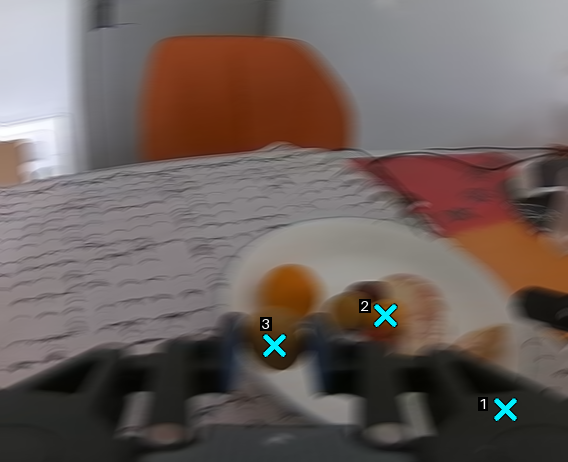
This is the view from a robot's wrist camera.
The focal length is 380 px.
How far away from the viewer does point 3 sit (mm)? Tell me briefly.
From the viewpoint of this photo, point 3 is 127 millimetres away.
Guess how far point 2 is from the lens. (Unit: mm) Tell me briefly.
The distance from the camera to point 2 is 242 millimetres.
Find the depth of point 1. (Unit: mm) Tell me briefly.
Along the camera's viewing axis, point 1 is 60 millimetres out.
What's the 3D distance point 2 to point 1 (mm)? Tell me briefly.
The 3D distance between point 2 and point 1 comes to 184 millimetres.
